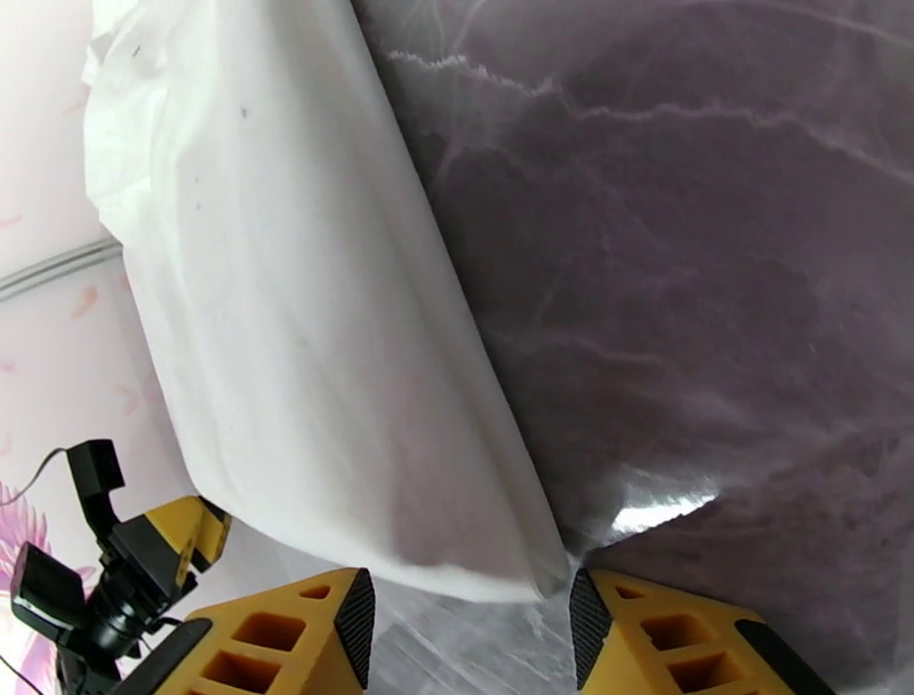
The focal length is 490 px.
**Question:** What forward distance along the gripper's axis separates the fingertips from the shirt at pixel (307,319)?
**Answer:** 2.2 centimeters

**Question:** What lateral correction lines the TCP up with the shirt at pixel (307,319)?
**Answer:** left: 3.3 centimeters

